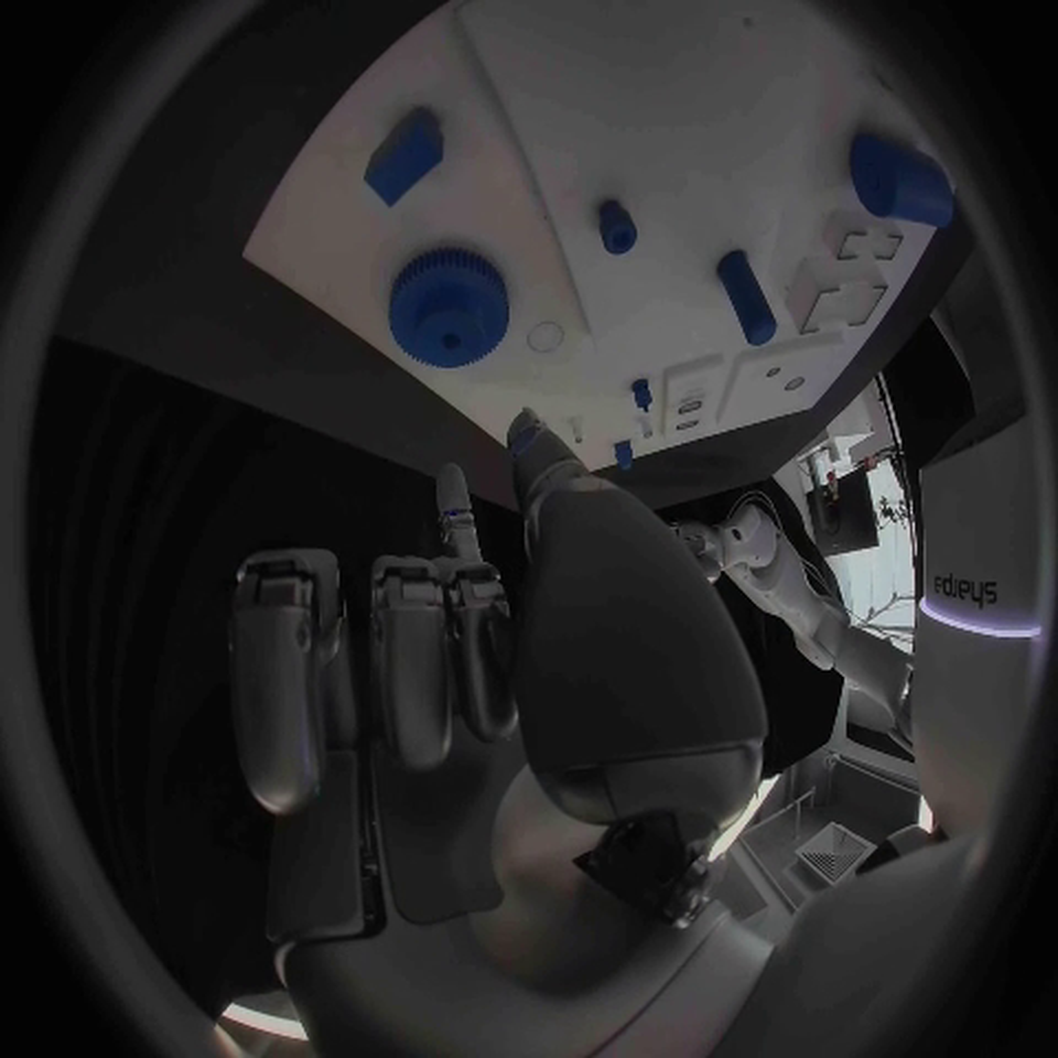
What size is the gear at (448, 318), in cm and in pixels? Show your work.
Real span ≈ 5.1 cm
Edges: (448, 247), (448, 366)
Apparent span = 366 - 247 = 119 px
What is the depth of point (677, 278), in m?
0.12
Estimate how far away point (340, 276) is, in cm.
10.5
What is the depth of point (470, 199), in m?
0.09
